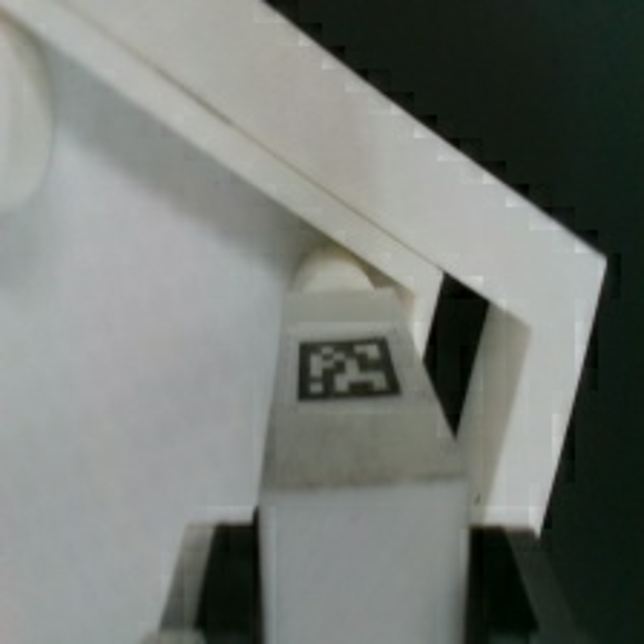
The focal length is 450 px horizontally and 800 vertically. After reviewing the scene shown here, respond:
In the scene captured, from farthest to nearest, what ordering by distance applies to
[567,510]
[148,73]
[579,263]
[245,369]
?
[567,510]
[245,369]
[579,263]
[148,73]

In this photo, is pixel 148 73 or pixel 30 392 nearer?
pixel 148 73

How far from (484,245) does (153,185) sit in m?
0.109

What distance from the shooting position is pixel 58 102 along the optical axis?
0.487 ft

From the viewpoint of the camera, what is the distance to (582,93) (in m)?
0.167

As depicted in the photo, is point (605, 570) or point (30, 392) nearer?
point (30, 392)

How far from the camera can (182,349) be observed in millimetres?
162

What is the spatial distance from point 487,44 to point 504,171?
2.6 centimetres

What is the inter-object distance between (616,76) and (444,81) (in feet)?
0.215

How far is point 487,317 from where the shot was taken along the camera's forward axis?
0.173 metres

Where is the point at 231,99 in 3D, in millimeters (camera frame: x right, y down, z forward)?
(-27, -35, 128)

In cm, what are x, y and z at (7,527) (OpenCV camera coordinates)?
(-11.5, 4.3, 16.4)

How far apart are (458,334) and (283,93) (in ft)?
0.284

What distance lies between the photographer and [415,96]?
0.528 feet

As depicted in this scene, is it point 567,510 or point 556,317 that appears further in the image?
point 567,510

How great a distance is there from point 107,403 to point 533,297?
5.73 inches

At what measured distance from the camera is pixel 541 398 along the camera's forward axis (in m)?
0.149

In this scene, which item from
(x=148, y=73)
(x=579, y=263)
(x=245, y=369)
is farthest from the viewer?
(x=245, y=369)

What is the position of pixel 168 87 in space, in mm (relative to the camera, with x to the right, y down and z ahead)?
(-44, -36, 126)

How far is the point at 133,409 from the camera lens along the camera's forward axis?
0.535 feet

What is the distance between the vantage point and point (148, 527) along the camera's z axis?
0.553 feet

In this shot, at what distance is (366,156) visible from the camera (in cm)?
13.4

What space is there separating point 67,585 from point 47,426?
1.37 inches
